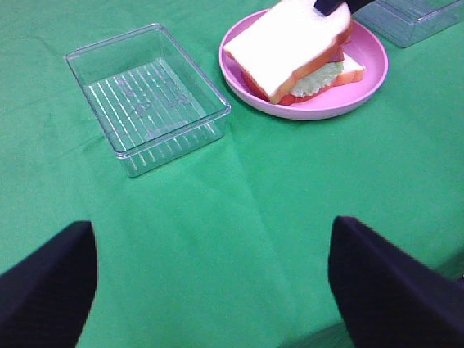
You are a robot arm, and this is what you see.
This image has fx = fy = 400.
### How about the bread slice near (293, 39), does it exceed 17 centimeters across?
no

